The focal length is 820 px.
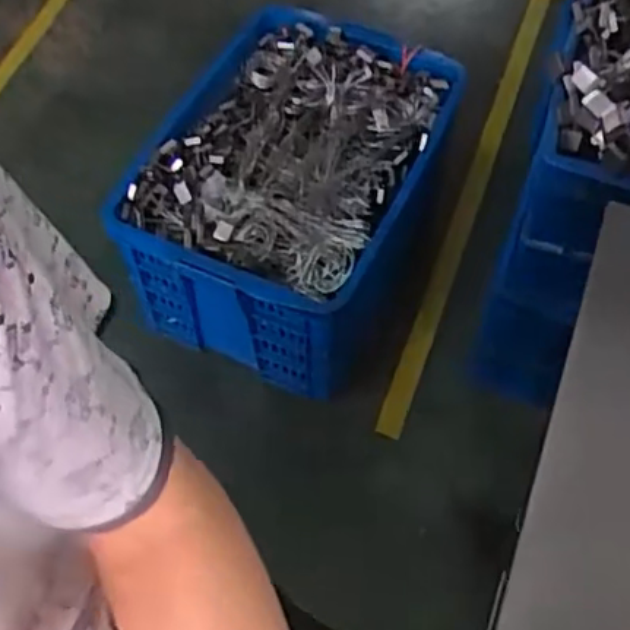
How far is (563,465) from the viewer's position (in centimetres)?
68.3

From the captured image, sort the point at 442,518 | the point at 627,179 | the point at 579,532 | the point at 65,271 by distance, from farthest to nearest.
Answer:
the point at 442,518, the point at 627,179, the point at 579,532, the point at 65,271

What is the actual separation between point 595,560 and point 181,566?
366mm

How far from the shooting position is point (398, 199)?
1459mm

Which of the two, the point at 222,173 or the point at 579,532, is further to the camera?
the point at 222,173

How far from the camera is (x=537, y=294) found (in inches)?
49.95

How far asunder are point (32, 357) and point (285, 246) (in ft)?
3.628

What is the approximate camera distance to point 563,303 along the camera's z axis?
1.255m

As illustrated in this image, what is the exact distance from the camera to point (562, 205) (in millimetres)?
1084

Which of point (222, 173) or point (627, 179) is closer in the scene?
point (627, 179)

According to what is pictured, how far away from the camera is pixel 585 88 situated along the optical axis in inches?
39.38

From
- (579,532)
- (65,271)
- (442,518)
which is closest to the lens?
(65,271)

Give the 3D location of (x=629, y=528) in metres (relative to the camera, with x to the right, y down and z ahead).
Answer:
(0.249, 0.168, 0.657)

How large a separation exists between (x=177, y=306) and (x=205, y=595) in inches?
44.04

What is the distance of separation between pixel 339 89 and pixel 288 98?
4.25 inches

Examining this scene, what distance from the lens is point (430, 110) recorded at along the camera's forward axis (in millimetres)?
1509

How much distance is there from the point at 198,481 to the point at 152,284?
42.04 inches

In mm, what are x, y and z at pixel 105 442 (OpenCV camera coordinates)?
(-93, 57, 372)

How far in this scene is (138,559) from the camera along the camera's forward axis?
0.433m

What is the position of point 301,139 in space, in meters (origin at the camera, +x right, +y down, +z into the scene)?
(-0.025, -0.344, 1.600)

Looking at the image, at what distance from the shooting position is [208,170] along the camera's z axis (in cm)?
141.7

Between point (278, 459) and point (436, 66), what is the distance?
2.528 feet

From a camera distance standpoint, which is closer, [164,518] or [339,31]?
[164,518]
